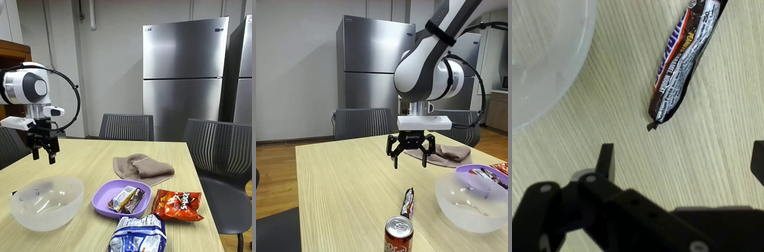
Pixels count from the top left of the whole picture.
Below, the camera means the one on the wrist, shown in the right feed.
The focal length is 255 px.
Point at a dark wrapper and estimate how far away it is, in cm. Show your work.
Pixel: (679, 66)
Edges: (664, 54), (695, 68)
Size in the image = √((695 − 664)² + (68 − 54)²) = 34 px
Actual size ≈ 3.3 cm
Distance = focal length × actual size / size in the image = 255 × 3.3 / 34 = 24.8 cm
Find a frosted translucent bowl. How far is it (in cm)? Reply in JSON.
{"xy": [524, 115], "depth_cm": 19.3}
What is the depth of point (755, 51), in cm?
25.1
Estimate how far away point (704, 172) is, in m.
0.290
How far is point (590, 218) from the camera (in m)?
0.104
